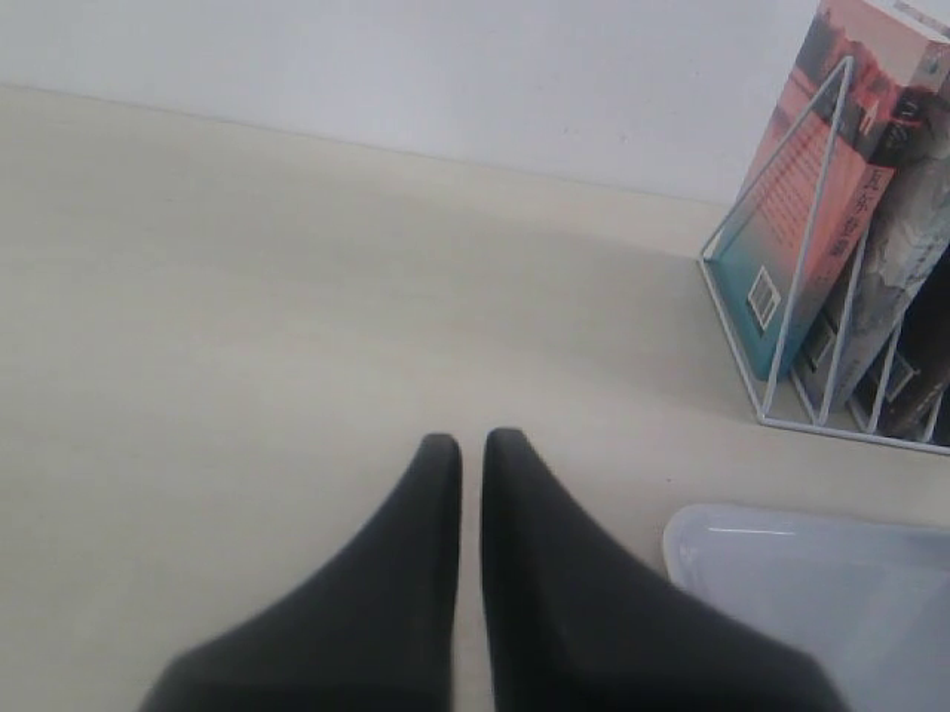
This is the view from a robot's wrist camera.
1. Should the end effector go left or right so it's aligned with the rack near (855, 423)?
right
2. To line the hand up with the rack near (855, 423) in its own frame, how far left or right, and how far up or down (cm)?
right 23.3 and down 14.4
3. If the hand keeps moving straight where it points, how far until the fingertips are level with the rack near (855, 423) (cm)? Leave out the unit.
30.0
